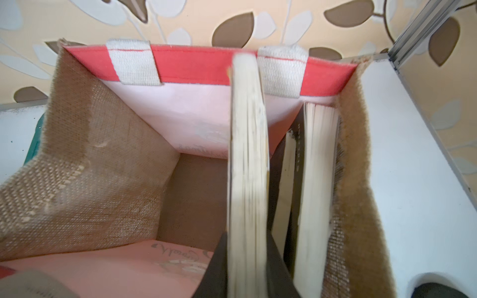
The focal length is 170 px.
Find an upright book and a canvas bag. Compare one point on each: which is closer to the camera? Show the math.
Upright book: pixel (247, 154), depth ≈ 7.8 cm
Canvas bag: pixel (90, 167), depth ≈ 15.5 cm
Comparison: 7.8 < 15.5
Closer: upright book
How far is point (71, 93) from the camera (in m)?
0.136
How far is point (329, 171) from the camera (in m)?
0.124
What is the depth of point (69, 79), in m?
0.135
